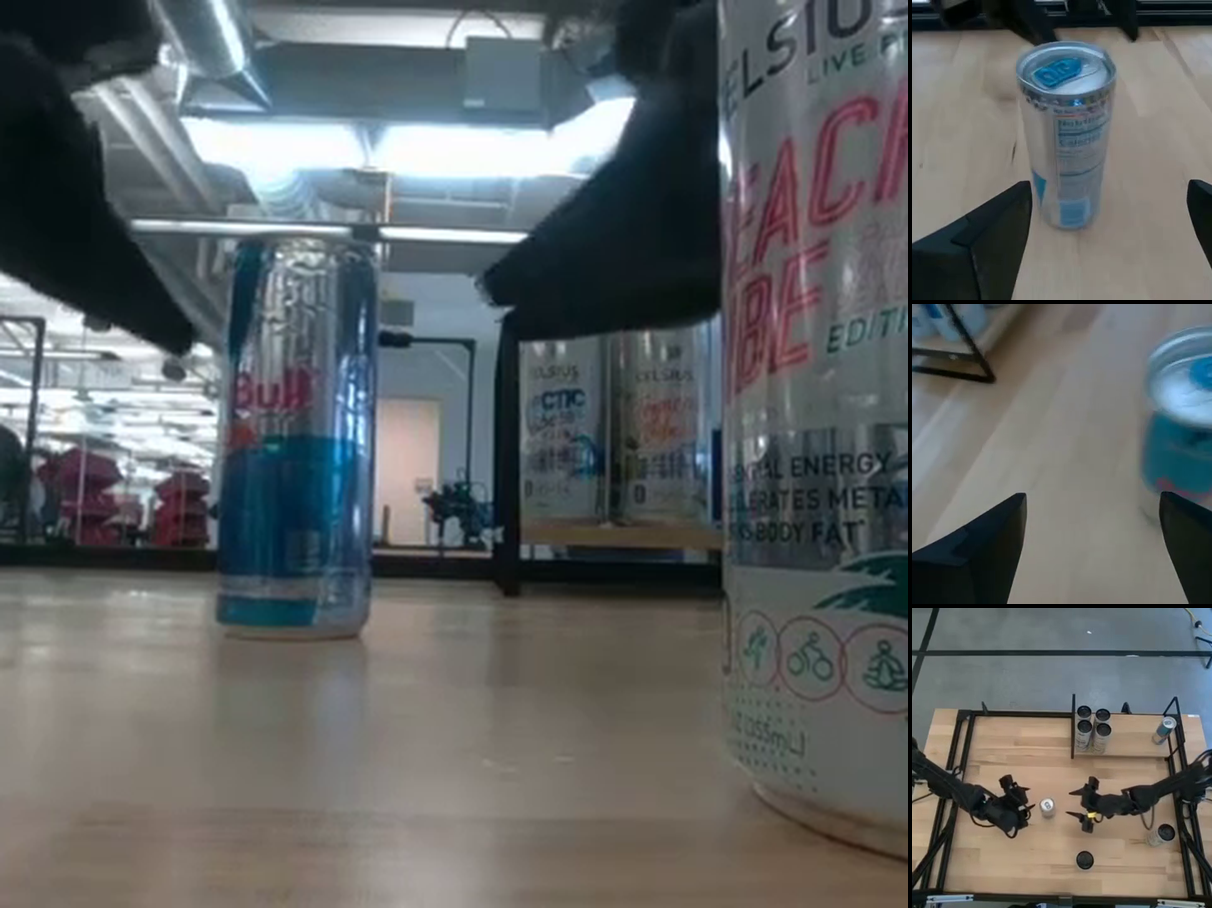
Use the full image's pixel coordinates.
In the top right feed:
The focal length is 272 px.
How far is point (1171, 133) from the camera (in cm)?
30.4
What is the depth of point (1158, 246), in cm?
21.5
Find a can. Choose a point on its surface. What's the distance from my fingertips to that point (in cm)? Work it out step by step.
Where the fingertips would meet: at (1107, 194), depth ≈ 10.9 cm
Can: at (1065, 132), depth ≈ 14.8 cm
Forward = object depth − fingertip depth = 14.8 − 10.9 = 3.9 cm
Right of the fingertips ≈ -1.9 cm
Down from the fingertips ≈ -2.7 cm
Straight-line distance = √(forward² + right² + down²) = √(3.9² + (-1.9)² + (-2.7)²) = 5.1 cm
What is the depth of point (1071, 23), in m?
0.477
